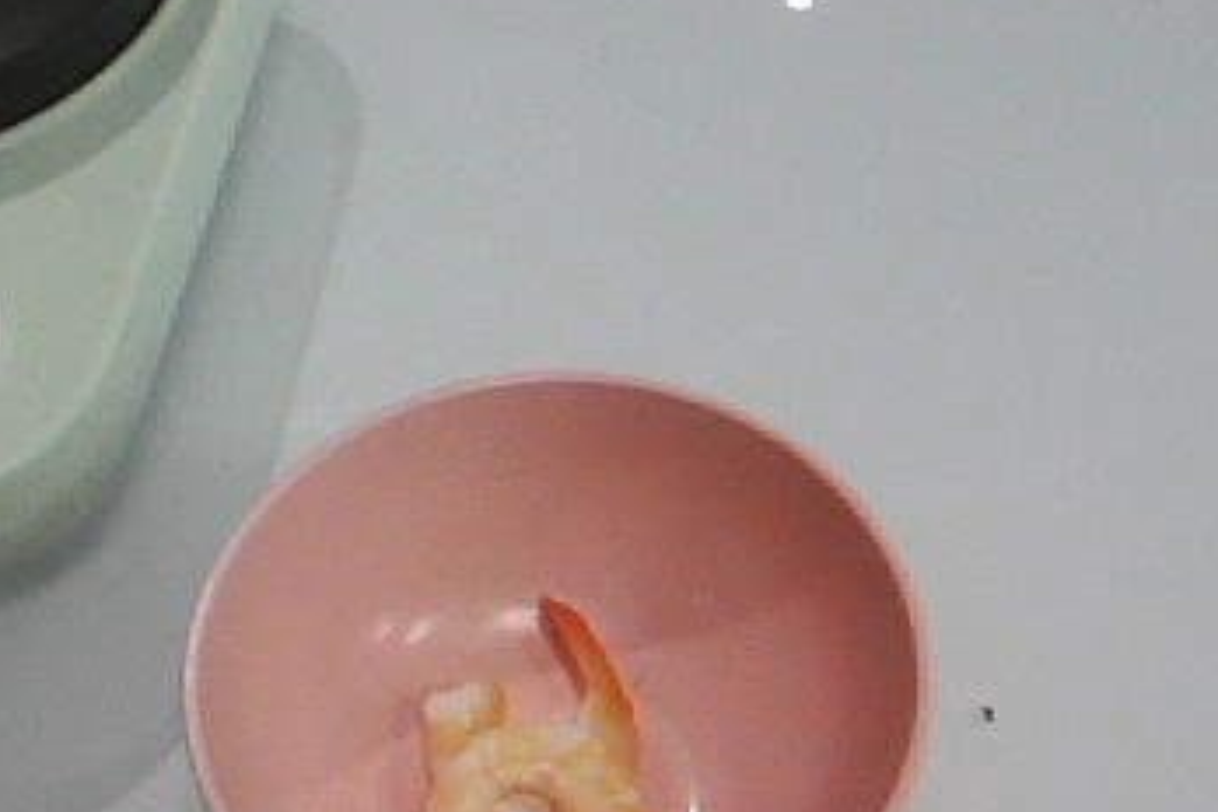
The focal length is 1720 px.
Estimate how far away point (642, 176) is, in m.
0.468
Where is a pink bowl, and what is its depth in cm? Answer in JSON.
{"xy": [747, 600], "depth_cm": 35.8}
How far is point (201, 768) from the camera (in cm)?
30.0
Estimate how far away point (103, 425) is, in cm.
35.8
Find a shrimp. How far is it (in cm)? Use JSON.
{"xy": [537, 778], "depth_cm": 34.4}
